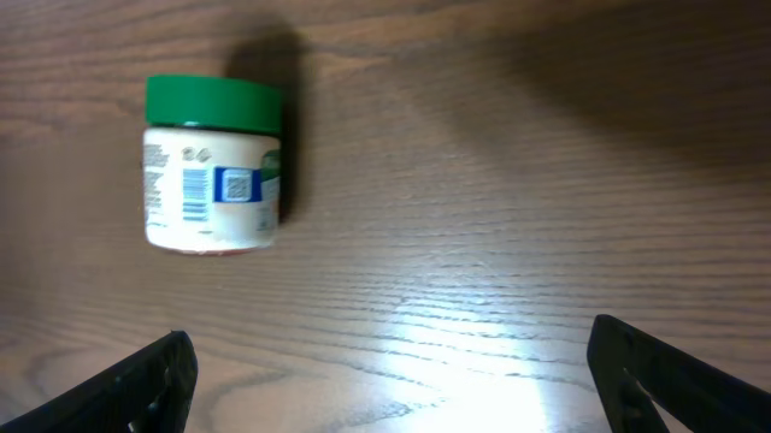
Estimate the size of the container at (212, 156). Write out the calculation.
Physical size ≈ 8.1 cm
Edge pixels: (209, 253), (213, 77)
Size in pixels = √((213 − 209)² + (253 − 77)²) = 176 px
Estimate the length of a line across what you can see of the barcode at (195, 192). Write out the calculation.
Physical size ≈ 2.3 cm
Edge pixels: (195, 170), (195, 220)
Size in pixels = 220 − 170 = 50 px
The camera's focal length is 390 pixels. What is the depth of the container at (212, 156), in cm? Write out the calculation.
Depth = focal length × physical size / size in pixels = 390 × 8.1 / 176 = 17.9 cm
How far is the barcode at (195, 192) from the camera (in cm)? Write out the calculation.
Depth = focal length × physical size / size in pixels = 390 × 2.3 / 50 = 17.9 cm
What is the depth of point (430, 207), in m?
0.21
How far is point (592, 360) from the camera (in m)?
0.10
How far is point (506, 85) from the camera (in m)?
0.19
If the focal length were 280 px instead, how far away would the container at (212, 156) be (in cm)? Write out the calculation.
Depth = focal length × physical size / size in pixels = 280 × 8.1 / 176 = 12.9 cm
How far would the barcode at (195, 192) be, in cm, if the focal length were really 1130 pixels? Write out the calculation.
Depth = focal length × physical size / size in pixels = 1130 × 2.3 / 50 = 52.0 cm
